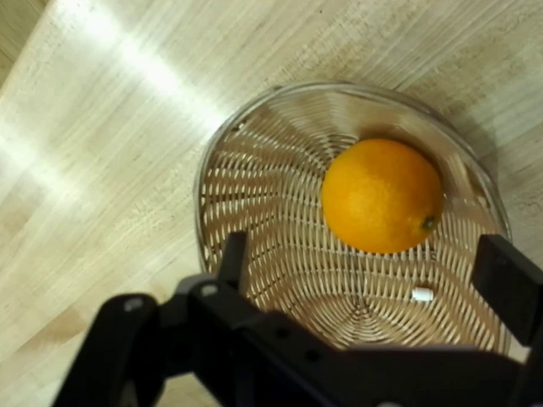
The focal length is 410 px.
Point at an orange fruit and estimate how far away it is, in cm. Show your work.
Position in the image: (382, 194)
Edge pixels: (321, 196), (443, 196)
Apparent size = 443 - 321 = 122 px
Actual size: about 5.7 cm
Distance from the camera = focal length * actual size / apparent size = 410 * 5.7 / 122 = 19.2 cm
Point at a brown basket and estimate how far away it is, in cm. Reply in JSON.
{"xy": [337, 286], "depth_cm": 27.6}
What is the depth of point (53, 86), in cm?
28.9
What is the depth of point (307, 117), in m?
0.22
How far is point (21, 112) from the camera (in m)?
0.31
